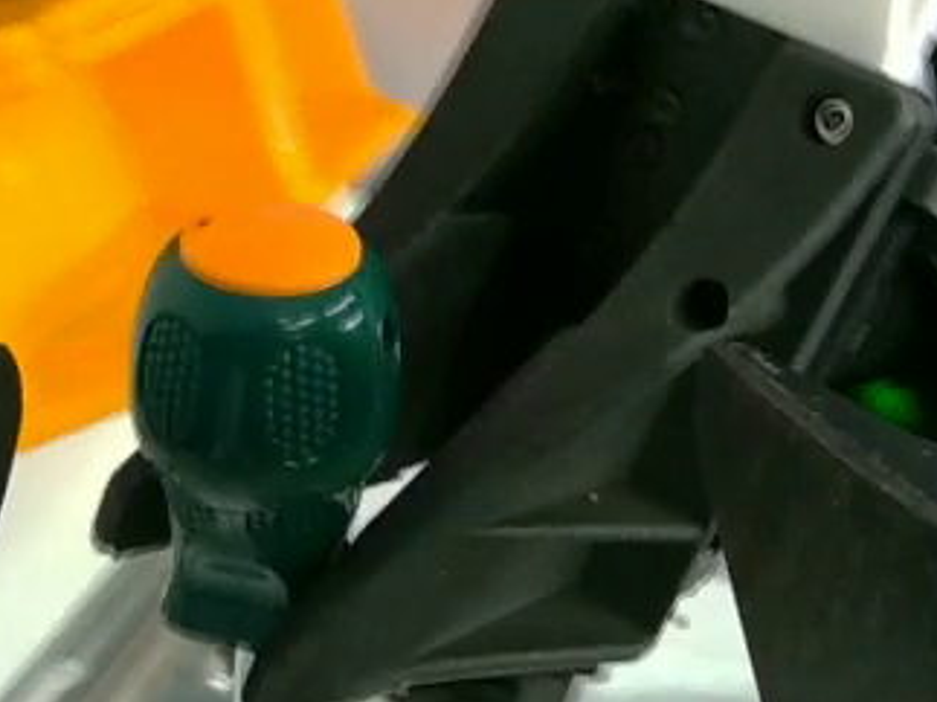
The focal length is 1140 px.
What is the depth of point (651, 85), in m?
0.187
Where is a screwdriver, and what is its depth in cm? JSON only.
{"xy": [268, 340], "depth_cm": 13.5}
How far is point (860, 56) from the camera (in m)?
0.181
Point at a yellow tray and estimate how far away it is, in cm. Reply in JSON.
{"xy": [18, 140], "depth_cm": 44.7}
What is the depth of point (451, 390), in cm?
18.3
